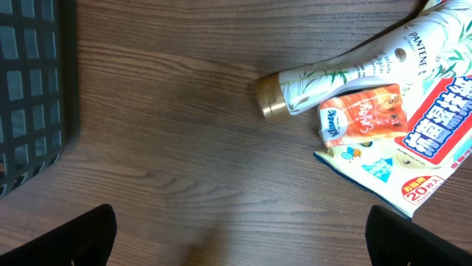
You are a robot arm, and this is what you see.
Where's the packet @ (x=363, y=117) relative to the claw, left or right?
Right
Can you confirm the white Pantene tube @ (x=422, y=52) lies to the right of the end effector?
Yes
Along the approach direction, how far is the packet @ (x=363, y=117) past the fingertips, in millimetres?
About 146mm
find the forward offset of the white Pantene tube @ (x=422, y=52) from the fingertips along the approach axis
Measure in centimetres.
About 13.8cm
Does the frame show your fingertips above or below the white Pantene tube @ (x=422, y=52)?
Below
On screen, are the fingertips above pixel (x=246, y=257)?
Yes
